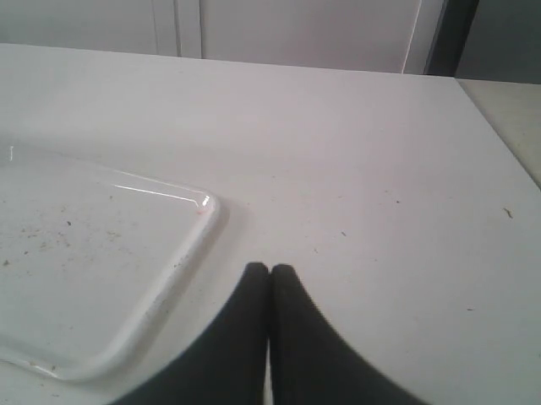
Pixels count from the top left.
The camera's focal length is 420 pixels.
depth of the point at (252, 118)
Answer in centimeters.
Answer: 54.1cm
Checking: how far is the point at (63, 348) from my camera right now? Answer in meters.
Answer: 0.269m
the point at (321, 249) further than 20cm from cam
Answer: yes
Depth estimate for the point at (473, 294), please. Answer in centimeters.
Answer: 32.3cm
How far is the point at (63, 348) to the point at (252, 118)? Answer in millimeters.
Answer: 350mm
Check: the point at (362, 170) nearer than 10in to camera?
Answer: no
